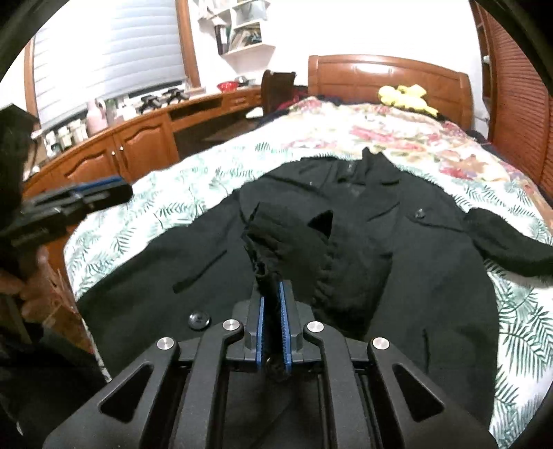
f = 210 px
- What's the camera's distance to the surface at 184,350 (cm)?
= 6.9
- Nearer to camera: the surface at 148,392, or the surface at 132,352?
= surface at 148,392
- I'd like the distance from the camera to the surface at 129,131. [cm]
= 88.5
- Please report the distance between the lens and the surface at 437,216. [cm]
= 28.3
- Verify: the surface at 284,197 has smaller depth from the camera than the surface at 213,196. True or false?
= True.
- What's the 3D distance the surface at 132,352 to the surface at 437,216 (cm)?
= 47.4
